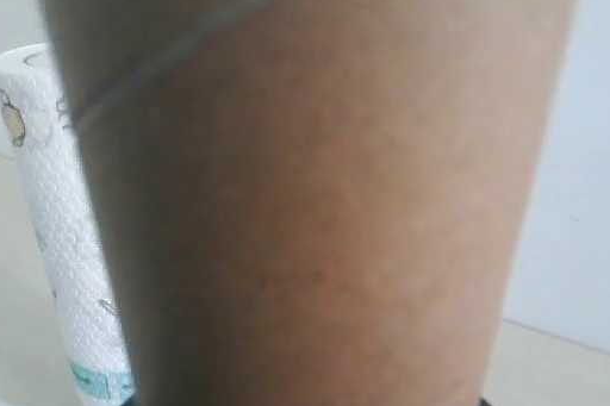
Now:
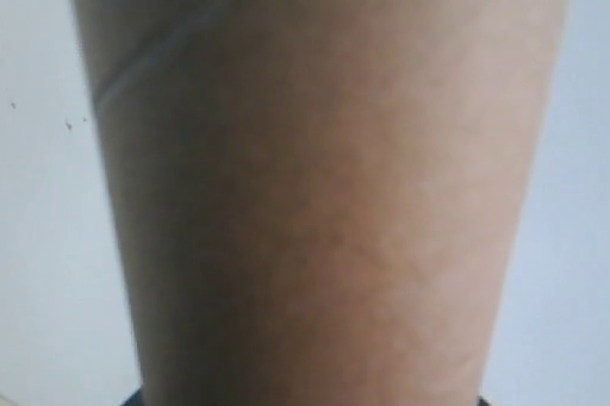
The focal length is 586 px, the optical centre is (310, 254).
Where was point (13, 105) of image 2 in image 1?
out of view
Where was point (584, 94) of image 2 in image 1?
out of view
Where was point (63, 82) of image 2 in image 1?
out of view
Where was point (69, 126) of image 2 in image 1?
out of view
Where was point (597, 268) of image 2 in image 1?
out of view
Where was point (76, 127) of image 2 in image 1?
out of view
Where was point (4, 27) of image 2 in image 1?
out of view
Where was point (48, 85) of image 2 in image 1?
out of view
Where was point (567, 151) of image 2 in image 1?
out of view
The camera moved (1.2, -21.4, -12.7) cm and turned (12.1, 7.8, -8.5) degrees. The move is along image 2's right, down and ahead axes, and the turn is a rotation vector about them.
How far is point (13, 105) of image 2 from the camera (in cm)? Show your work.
In image 1: out of view, so can't triangulate
Depth ≈ 64.8 cm
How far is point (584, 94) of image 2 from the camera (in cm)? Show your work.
In image 1: out of view, so can't triangulate
Depth ≈ 39.8 cm
